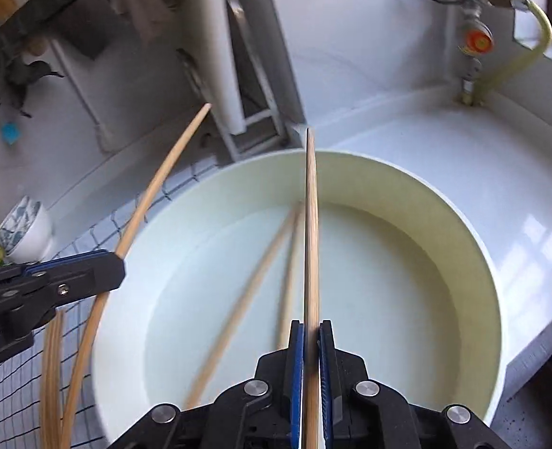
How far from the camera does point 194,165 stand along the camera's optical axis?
15.30 inches

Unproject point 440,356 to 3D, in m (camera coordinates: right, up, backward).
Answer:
(0.110, -0.087, -0.160)

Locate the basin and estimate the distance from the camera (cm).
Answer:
(463, 234), 16.1 cm

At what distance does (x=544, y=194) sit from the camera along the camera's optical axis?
0.775 feet

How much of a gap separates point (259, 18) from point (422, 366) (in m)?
0.369

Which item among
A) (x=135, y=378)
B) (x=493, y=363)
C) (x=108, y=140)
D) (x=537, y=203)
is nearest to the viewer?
(x=493, y=363)

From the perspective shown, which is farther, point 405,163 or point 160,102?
point 160,102

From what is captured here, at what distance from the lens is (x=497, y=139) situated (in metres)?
0.312

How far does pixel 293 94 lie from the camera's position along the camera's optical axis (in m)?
0.333

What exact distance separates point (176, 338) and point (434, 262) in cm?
22.4

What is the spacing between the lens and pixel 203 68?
28.6 centimetres

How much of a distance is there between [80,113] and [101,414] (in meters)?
0.515

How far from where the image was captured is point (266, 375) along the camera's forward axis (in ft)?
0.274

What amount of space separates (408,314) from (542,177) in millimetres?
280

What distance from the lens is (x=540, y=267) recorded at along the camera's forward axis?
190 millimetres

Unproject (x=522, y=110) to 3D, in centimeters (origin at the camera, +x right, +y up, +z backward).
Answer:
(35.1, 18.7, -29.3)

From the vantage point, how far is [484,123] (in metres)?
0.339

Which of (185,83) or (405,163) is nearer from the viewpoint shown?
(405,163)
